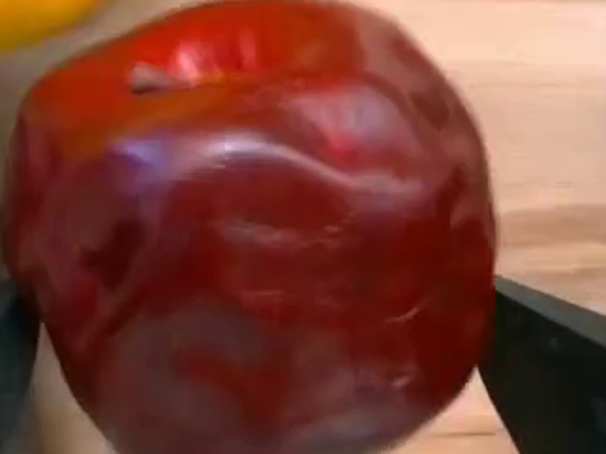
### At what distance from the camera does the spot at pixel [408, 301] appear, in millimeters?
85 mm or so.

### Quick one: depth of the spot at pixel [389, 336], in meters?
About 0.086 m from the camera.

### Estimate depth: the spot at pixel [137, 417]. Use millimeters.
The camera is 87 mm from the spot at pixel [137, 417].

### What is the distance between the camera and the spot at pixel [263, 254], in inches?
Depth: 3.0 in.

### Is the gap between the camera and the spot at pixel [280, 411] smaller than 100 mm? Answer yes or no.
Yes

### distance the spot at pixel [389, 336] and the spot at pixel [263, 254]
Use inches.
Somewhere around 0.9 in.

